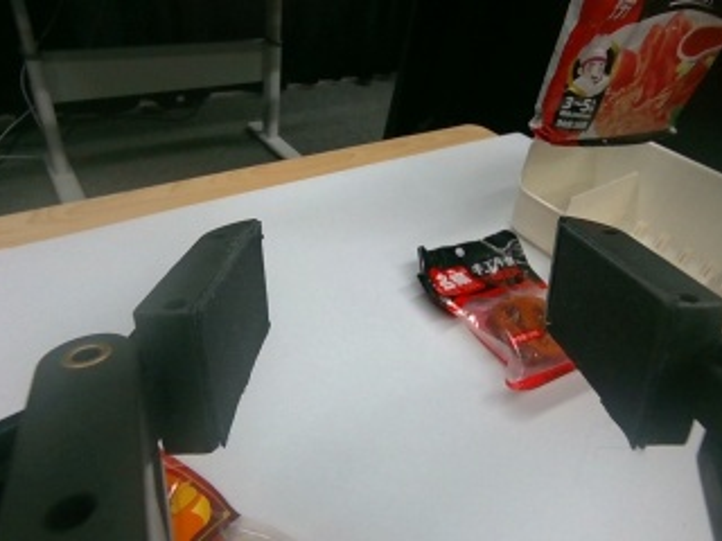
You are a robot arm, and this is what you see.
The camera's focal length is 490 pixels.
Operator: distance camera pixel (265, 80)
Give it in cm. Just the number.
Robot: 181.8
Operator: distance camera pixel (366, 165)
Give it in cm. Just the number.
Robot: 57.1
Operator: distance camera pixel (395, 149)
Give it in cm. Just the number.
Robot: 62.1
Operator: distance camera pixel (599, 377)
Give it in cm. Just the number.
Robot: 9.0
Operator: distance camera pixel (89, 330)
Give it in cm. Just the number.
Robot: 32.1
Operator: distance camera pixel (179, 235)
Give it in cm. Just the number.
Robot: 40.8
